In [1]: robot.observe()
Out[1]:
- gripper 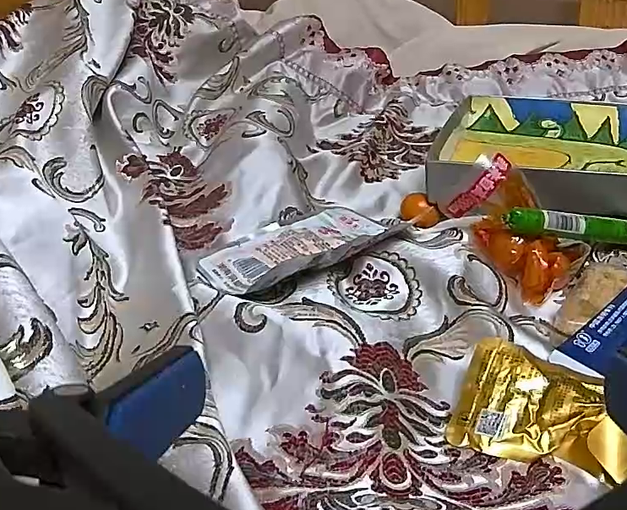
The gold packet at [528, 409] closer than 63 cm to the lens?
Yes
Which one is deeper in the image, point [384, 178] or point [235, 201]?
Looking at point [235, 201] and point [384, 178], the one further back is point [384, 178].
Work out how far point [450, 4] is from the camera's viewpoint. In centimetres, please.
Measured from the camera, point [450, 4] is 84.8 cm away.
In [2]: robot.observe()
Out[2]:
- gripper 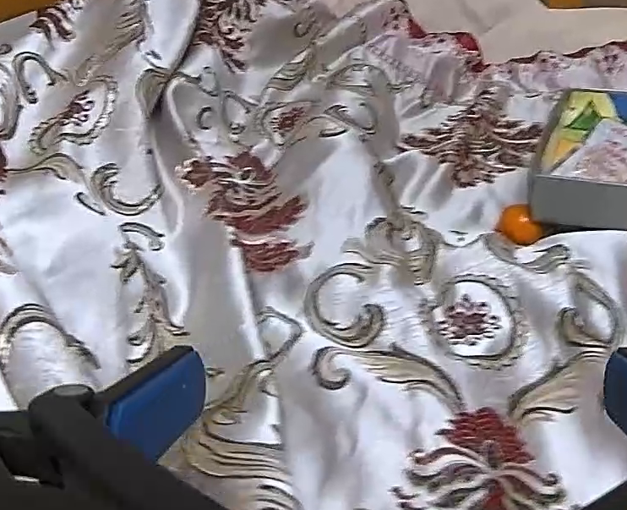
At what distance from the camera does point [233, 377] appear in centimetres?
The estimated depth of point [233, 377] from the camera is 28.3 cm.
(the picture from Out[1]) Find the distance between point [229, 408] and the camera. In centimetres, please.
From the lens, point [229, 408] is about 30.1 cm away.
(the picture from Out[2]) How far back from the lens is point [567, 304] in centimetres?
The camera is separated from point [567, 304] by 33.1 cm.
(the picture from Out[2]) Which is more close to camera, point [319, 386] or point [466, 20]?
In the comparison between point [319, 386] and point [466, 20], the closer to the camera is point [319, 386].
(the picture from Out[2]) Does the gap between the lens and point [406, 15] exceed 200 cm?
No
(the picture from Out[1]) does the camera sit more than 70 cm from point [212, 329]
No
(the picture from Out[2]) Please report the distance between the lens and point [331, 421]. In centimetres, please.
The depth of point [331, 421] is 26.9 cm.
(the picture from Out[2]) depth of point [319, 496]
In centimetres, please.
Measured from the camera, point [319, 496] is 24.3 cm away.
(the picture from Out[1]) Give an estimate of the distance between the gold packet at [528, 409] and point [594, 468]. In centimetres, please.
The distance of the gold packet at [528, 409] from point [594, 468] is about 4.4 cm.
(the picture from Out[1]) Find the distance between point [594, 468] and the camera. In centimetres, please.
Point [594, 468] appears at a camera distance of 25.4 cm.
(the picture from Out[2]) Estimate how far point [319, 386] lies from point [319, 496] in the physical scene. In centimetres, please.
The 3D distance between point [319, 496] and point [319, 386] comes to 5.6 cm.
